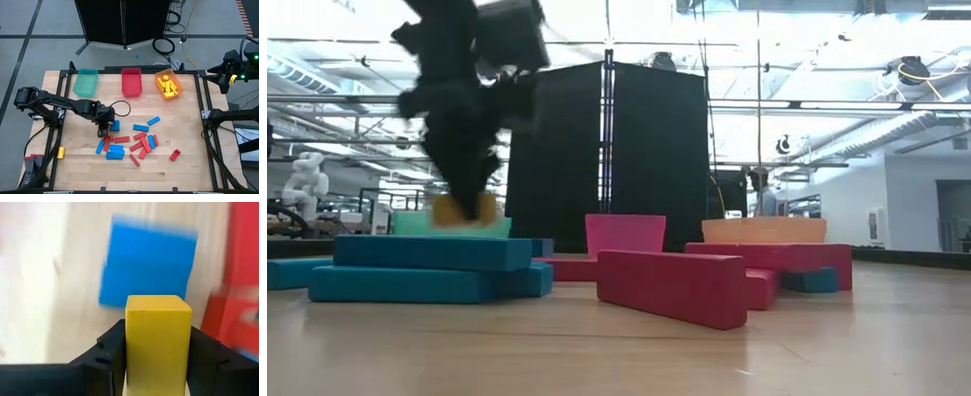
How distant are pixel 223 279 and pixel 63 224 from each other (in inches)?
5.64

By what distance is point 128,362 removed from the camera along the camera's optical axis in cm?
7.9

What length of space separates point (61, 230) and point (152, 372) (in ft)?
0.42

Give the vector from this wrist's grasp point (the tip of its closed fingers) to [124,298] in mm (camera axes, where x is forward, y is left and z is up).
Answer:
(14, 19, 21)

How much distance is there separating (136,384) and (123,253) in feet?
0.27

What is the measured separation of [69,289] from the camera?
0.488 ft

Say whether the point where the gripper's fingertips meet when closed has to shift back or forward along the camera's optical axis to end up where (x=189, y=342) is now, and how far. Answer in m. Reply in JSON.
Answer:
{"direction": "back", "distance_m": 0.030}

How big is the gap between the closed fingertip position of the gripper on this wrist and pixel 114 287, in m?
0.04

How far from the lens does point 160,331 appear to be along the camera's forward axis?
0.246ft

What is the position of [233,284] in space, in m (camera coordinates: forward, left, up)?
(0.142, -0.087, 0.012)

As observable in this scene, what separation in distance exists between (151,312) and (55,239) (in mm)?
114

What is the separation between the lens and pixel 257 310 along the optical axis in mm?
150

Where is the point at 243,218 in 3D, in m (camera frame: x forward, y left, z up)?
(0.137, -0.092, 0.066)

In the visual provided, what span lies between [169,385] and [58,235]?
0.14m

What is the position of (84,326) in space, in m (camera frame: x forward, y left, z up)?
(0.151, 0.038, -0.023)

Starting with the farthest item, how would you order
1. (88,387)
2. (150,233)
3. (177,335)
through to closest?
(150,233), (177,335), (88,387)

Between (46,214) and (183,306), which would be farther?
(46,214)

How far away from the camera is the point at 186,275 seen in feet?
0.40

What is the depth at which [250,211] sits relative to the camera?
5.35 inches

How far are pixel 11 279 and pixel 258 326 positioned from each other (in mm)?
208

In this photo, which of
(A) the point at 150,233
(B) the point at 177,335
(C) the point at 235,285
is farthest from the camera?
(C) the point at 235,285

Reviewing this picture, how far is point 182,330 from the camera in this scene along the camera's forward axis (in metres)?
0.07

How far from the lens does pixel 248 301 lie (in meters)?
0.13

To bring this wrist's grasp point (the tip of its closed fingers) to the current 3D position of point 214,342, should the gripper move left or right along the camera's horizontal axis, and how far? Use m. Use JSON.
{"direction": "right", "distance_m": 0.021}

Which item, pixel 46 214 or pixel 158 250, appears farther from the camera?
pixel 46 214

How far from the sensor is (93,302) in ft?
0.49

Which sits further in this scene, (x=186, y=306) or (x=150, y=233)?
(x=150, y=233)
